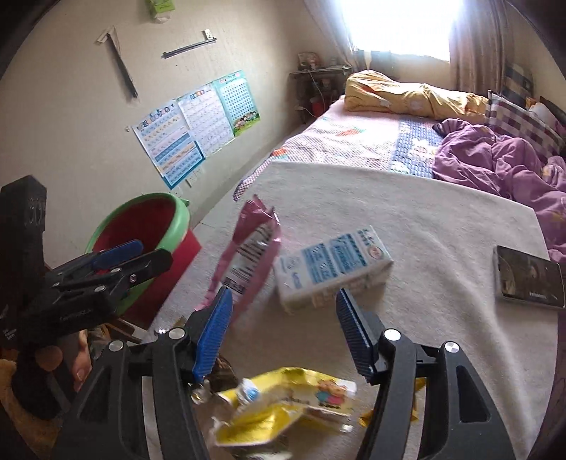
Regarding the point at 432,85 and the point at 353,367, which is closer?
the point at 353,367

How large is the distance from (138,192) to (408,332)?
1.53 meters

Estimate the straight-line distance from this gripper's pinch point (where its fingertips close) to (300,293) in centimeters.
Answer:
5.7

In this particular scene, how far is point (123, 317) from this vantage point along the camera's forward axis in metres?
0.23

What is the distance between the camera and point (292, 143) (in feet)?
3.71

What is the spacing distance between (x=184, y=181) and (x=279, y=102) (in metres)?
1.41

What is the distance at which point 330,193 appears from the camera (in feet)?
1.01

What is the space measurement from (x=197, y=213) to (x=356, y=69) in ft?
7.65

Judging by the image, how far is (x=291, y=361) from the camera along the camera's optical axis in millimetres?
177

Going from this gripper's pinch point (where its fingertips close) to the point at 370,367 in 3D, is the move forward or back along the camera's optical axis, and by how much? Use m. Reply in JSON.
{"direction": "back", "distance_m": 0.070}

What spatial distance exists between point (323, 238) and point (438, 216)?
161 millimetres

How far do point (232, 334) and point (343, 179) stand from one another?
0.881 ft

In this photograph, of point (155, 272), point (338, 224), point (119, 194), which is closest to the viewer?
point (155, 272)

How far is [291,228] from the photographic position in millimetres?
283

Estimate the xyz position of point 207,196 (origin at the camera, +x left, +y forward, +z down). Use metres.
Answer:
(0.628, 1.690, -0.349)

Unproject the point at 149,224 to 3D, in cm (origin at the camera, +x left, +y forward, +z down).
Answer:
(26.7, 37.2, -2.9)

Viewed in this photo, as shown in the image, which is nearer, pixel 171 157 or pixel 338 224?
pixel 338 224

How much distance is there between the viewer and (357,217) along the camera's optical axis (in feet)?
0.88

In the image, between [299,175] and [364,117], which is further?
[364,117]

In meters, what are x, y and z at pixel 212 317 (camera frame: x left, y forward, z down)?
(0.030, 0.085, 0.034)

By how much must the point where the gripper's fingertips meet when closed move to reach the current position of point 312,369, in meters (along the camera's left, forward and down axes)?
(-0.025, 0.039, 0.080)

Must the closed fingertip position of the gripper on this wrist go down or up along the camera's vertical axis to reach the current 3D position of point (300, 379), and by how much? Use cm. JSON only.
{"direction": "down", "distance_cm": 7.1}

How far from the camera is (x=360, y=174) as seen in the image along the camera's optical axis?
0.32 metres

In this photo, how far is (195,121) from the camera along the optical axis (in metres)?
1.37

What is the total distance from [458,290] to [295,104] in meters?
2.70

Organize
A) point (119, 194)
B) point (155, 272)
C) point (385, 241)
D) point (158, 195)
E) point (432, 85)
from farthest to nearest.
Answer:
point (432, 85) → point (119, 194) → point (158, 195) → point (385, 241) → point (155, 272)

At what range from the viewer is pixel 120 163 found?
1.01 metres
